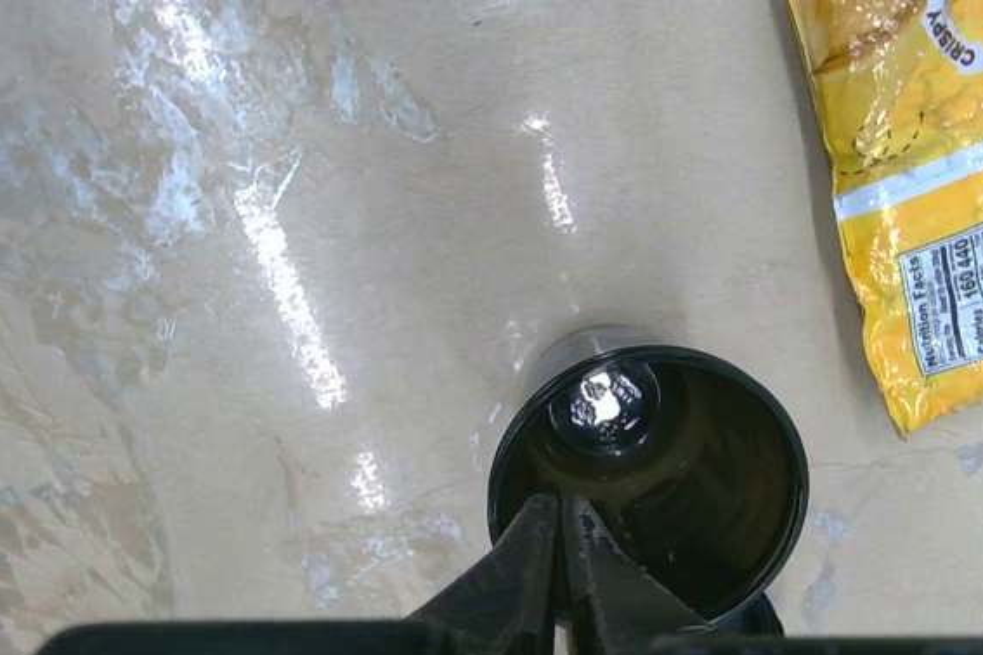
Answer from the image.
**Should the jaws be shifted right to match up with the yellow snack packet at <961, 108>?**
Yes

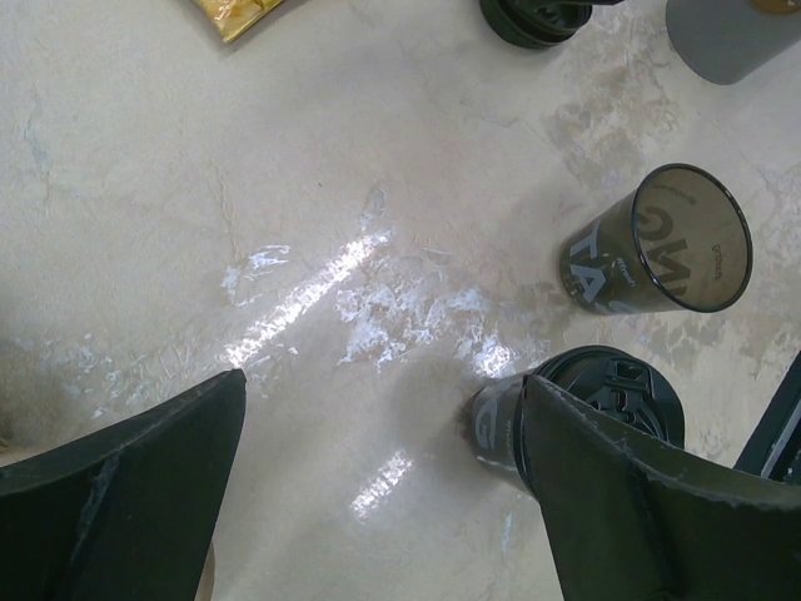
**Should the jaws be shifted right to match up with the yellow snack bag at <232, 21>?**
No

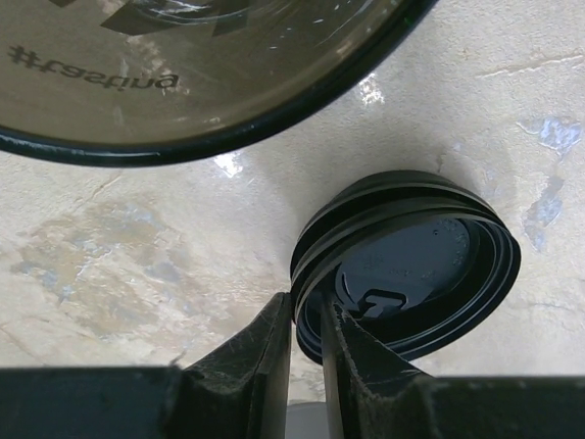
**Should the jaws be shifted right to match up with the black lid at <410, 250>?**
Yes

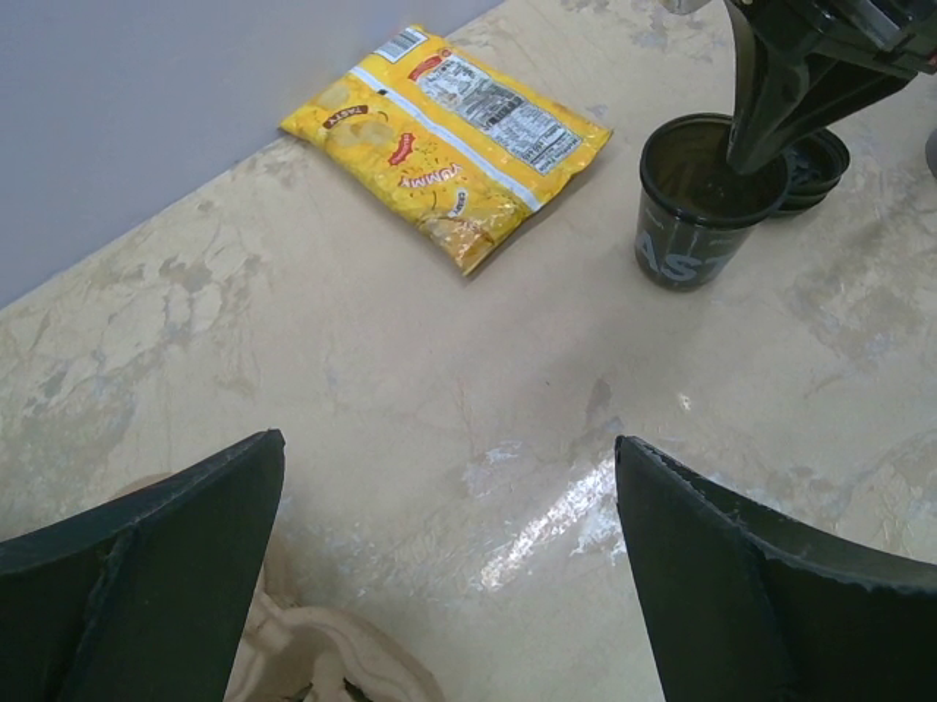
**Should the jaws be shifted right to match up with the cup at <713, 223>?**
Yes

